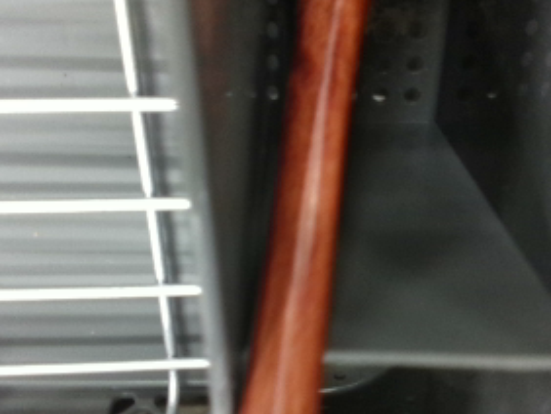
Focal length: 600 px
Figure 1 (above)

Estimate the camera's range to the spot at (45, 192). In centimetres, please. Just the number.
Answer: 19.2
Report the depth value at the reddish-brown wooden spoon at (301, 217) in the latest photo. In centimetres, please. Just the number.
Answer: 7.7
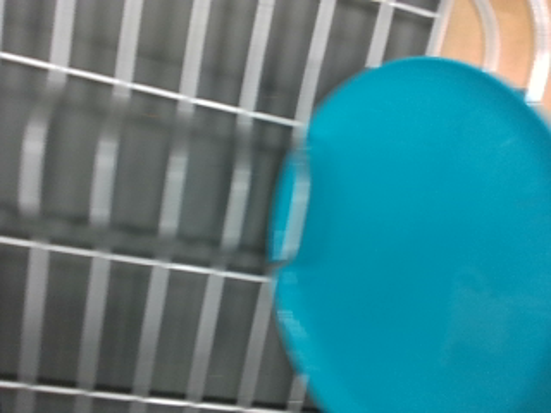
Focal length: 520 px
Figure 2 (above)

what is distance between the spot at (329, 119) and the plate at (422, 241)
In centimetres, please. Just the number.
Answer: 8.1
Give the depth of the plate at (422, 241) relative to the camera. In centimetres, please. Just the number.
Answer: 23.1
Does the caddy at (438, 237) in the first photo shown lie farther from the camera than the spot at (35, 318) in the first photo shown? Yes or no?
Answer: no
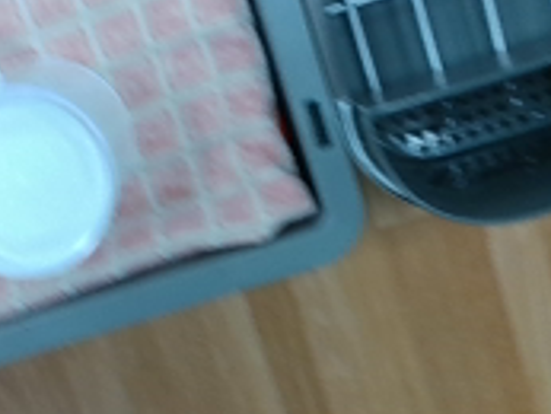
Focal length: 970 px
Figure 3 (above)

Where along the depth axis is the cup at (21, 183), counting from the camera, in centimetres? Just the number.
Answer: 34.1
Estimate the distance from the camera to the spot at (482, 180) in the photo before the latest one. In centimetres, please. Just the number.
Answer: 20.7
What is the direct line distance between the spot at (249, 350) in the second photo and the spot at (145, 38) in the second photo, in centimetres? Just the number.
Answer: 18.8
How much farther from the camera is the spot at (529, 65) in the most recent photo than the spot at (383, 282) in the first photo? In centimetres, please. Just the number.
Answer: 26.7
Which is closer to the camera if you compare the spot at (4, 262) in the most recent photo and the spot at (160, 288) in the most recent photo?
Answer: spot at (4, 262) in the most recent photo
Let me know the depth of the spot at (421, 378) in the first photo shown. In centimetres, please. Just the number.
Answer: 18.1
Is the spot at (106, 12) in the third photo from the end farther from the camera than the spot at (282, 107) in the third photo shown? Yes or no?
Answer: no
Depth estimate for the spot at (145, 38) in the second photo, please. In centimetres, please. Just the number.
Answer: 27.9
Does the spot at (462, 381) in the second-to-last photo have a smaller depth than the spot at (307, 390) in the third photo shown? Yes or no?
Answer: yes
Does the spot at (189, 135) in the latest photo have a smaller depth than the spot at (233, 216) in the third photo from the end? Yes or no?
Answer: no
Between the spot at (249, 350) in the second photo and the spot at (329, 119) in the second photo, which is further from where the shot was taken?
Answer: spot at (249, 350) in the second photo
